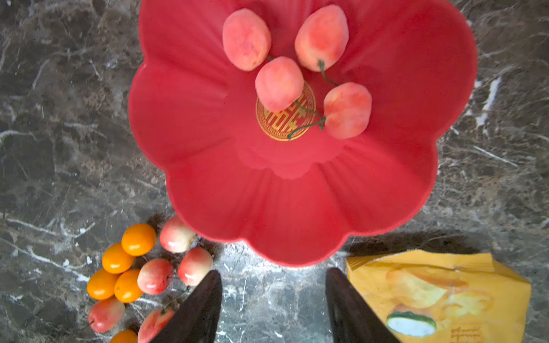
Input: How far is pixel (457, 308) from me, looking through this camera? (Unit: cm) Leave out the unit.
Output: 17.5
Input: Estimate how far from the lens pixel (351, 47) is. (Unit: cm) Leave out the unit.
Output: 17.1
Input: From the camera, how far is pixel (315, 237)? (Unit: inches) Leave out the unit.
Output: 6.5
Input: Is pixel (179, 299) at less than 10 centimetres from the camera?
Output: no
